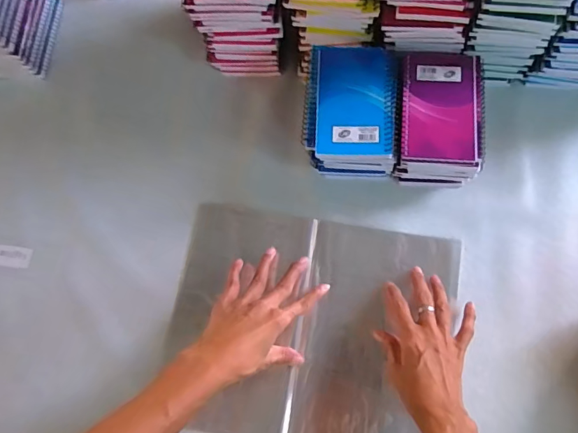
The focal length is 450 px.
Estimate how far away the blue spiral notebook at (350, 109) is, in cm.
50.5
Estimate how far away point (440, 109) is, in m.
0.501
